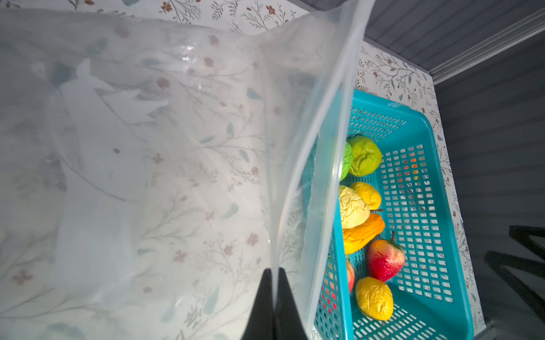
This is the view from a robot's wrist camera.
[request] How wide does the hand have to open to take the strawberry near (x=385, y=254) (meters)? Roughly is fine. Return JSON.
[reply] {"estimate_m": 0.06}
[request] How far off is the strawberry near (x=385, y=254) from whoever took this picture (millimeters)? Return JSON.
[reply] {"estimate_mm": 326}
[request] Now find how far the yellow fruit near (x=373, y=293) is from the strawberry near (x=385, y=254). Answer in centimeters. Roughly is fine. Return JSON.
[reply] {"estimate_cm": 6}
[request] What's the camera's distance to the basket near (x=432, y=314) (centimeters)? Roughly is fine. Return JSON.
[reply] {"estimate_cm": 32}
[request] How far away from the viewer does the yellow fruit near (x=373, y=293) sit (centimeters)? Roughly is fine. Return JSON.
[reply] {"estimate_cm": 30}
